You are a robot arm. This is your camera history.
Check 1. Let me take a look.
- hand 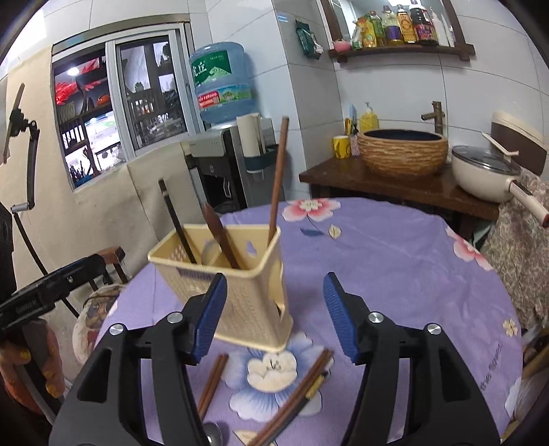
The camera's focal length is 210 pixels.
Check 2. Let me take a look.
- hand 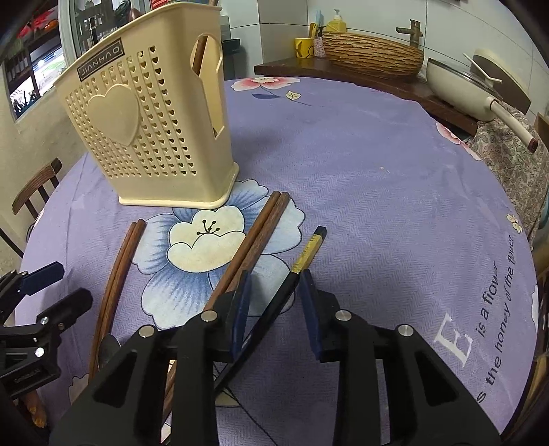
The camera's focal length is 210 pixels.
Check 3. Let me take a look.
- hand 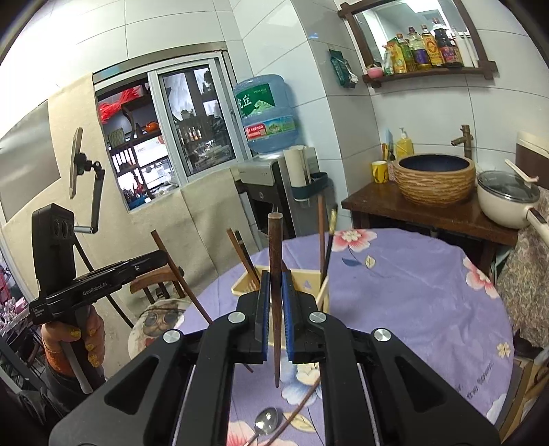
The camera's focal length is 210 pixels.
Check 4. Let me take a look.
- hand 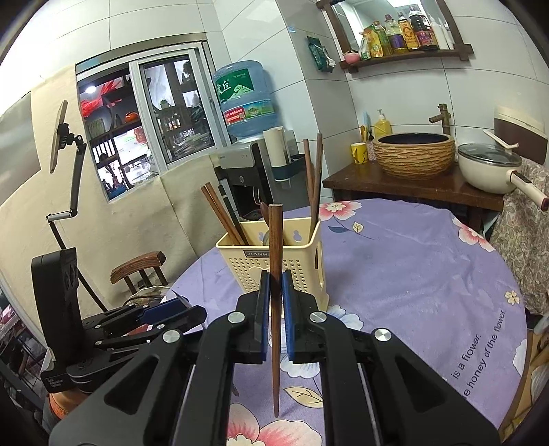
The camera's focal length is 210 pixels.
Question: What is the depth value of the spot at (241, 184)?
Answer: 106.0 cm

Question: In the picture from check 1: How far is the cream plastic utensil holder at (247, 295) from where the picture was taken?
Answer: 17.7 cm

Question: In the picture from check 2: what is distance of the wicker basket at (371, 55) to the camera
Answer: 43.1 cm

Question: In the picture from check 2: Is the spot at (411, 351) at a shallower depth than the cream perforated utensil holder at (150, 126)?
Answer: yes

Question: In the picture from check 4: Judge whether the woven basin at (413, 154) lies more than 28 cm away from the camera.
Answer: yes

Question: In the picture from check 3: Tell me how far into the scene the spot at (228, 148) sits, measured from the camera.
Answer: 116.8 cm

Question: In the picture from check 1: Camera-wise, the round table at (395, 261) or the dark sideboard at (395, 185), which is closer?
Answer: the round table

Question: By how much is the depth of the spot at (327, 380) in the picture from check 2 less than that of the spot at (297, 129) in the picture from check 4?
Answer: 88.8 cm

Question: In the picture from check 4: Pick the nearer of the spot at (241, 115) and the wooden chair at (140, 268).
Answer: the wooden chair at (140, 268)

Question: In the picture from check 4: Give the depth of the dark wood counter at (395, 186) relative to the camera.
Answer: 67.7 cm

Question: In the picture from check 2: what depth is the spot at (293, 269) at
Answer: 13.1 cm

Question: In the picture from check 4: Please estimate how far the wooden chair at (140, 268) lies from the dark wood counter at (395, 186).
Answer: 98.6 cm

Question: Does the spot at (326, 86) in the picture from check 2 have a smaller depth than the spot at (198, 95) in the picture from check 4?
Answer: yes

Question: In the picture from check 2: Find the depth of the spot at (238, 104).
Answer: 31.9 cm

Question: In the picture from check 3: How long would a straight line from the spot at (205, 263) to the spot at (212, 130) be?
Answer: 77.4 cm

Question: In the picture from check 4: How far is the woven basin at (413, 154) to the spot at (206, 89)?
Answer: 110.9 cm

